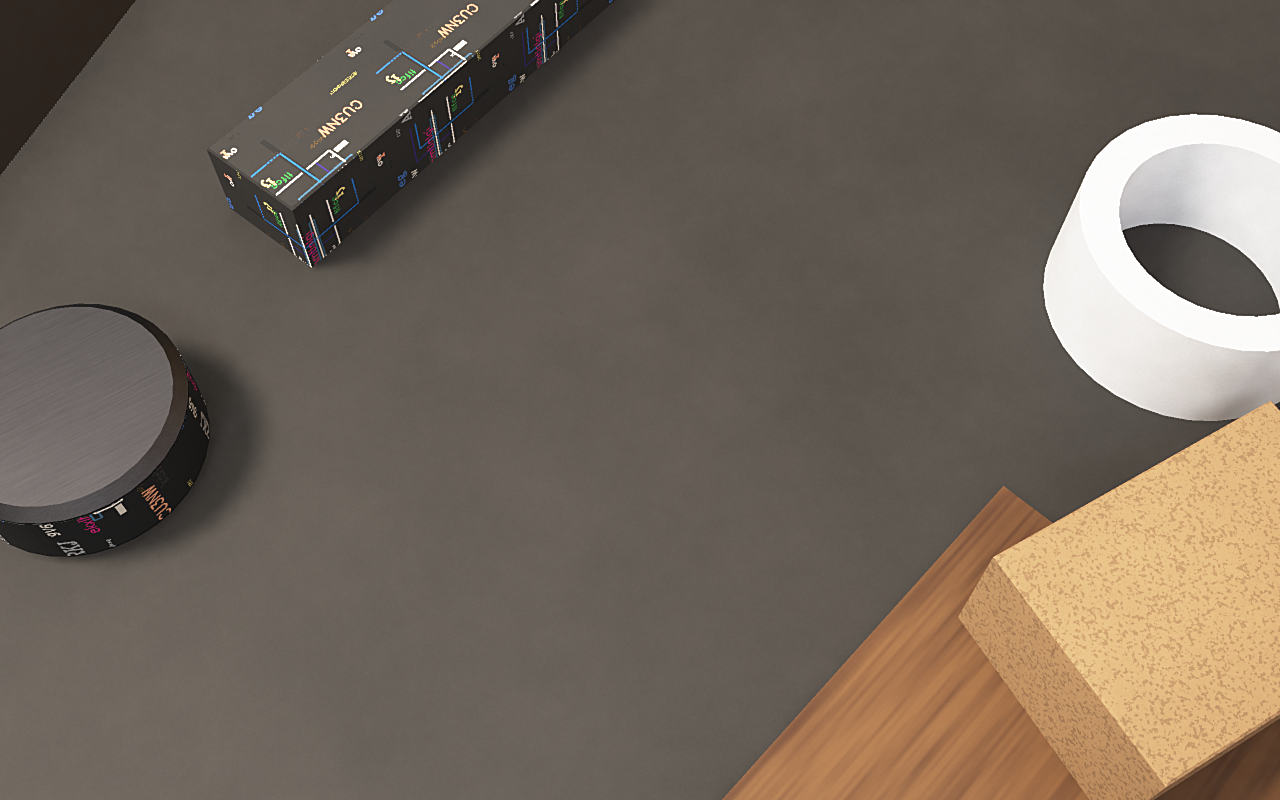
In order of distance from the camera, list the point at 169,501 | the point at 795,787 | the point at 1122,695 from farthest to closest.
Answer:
the point at 169,501 → the point at 795,787 → the point at 1122,695

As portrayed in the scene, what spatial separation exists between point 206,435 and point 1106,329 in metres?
0.320

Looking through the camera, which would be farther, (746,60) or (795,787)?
(746,60)

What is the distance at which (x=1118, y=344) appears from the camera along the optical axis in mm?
478

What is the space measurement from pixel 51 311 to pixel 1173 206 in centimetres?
41.9

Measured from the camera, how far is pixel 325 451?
1.587 ft

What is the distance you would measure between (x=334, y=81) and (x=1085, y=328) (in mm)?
297

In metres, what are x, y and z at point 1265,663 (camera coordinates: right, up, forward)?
(0.180, -0.076, 0.390)

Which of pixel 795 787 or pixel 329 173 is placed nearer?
pixel 795 787

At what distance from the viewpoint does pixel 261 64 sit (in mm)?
576

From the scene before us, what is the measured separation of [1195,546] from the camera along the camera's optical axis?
0.408 meters

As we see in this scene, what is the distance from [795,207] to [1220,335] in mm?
167

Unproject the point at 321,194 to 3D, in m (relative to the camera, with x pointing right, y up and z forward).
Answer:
(-0.118, 0.076, 0.500)

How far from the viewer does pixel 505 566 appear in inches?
18.19

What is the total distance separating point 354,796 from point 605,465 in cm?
14.0

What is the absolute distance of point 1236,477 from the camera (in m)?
0.420

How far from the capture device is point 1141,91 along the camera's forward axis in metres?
0.572

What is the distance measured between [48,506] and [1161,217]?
42.1cm

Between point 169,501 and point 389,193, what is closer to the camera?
point 169,501

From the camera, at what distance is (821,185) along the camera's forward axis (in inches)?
21.47

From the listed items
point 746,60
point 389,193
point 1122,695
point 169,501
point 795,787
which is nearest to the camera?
point 1122,695

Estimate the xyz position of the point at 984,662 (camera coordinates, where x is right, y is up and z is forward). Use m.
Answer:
(0.113, -0.086, 0.444)

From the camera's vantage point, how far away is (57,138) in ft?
1.819
